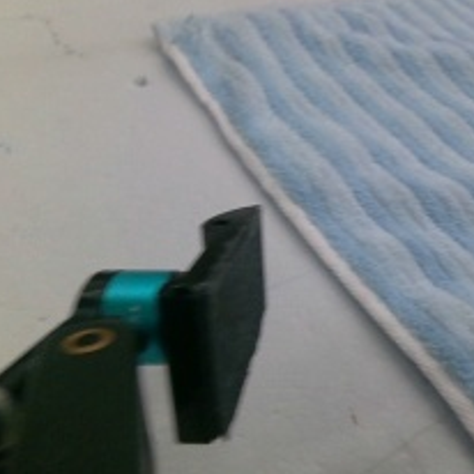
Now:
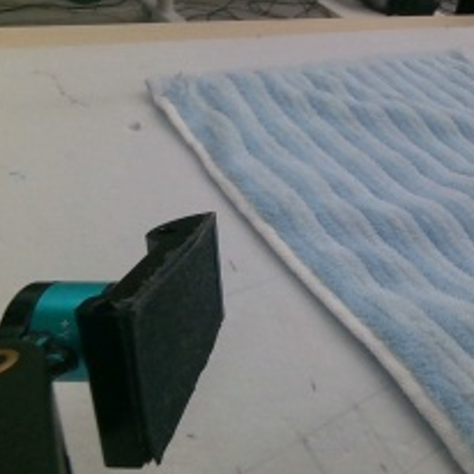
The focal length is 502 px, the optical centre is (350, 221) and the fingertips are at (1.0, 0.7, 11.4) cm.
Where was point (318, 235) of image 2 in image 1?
[357, 218]
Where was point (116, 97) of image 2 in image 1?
[118, 46]
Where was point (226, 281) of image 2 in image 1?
[268, 274]
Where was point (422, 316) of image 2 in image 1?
out of view
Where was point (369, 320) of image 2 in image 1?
[421, 333]
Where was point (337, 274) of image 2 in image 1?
[380, 271]
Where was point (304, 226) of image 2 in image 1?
[341, 208]
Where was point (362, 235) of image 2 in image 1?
[409, 218]
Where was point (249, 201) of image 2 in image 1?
[274, 176]
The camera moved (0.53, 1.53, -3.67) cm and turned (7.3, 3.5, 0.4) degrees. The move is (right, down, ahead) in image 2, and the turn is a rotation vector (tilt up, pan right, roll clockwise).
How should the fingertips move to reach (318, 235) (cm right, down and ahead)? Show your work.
Match in image 1: (357, 218)
Lens distortion: small
Corrected for the turn = (357, 218) rotated by (-7.3, -3.5, -0.4) degrees = (326, 282)
Disparity in y = 282 − 235 = 47 px
Pixels from centre = 282 − 221 = 61 px
Depth = (focal length × move down − pixels from centre × move ahead) / disparity = (502 × 1.53 − 61 × (-3.67)) / 47 = (768.06 − (-223.87)) / 47 = 991.93 / 47 = 21.1 cm
Right of the camera = (x − centre x) × depth / focal length = (318 − 350) × 21.1 / 502 = -1.3 cm
Down from the camera = (y − centre y) × depth / focal length = (235 − 221) × 21.1 / 502 = 0.6 cm
From the fingertips = (right, down, depth) − fingertips = (-1.3, 0.6, 21.1) − (1.0, 0.7, 11.4) = (-2.3, -0.1, 9.7) cm
Between the fingers? no
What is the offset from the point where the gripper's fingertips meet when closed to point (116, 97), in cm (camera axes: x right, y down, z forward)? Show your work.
Match in image 1: (118, 46)
Lens distortion: small
Corrected for the turn = (118, 46) rotated by (-7.3, -3.5, -0.4) degrees = (88, 113)
Disparity in x = 88 − 116 = -28 px
Pixels from centre = 88 − 350 = -262 px
Depth = (focal length × move right − pixels from centre × move ahead) / disparity = (502 × 0.53 − (-262) × (-3.67)) / (-28) = (266.06 − 961.54) / (-28) = -695.48 / (-28) = 24.8 cm
Right of the camera = (x − centre x) × depth / focal length = (116 − 350) × 24.8 / 502 = -11.6 cm
Down from the camera = (y − centre y) × depth / focal length = (97 − 221) × 24.8 / 502 = -6.1 cm
From the fingertips = (right, down, depth) − fingertips = (-11.6, -6.1, 24.8) − (1.0, 0.7, 11.4) = (-12.6, -6.8, 13.4) cm
Between the fingers? no
